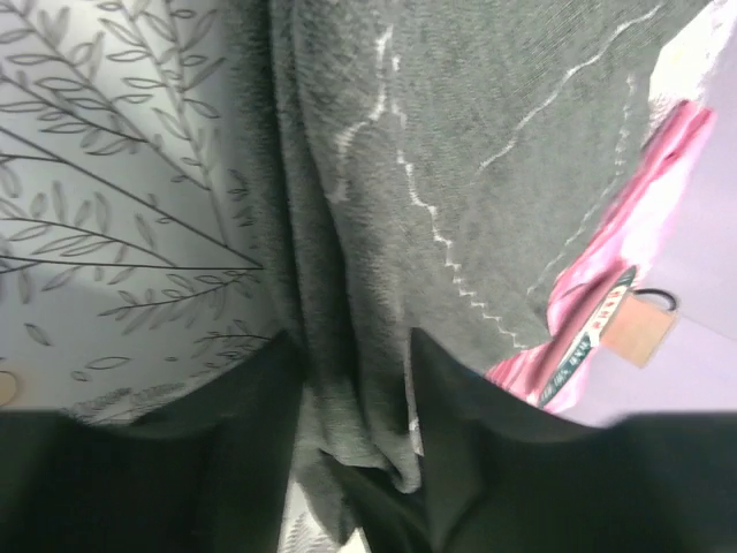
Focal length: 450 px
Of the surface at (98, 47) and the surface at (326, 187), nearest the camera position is the surface at (98, 47).
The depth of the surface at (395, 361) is 0.132m.
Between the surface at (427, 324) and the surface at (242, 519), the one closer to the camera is the surface at (242, 519).
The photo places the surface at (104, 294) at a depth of 0.095m.
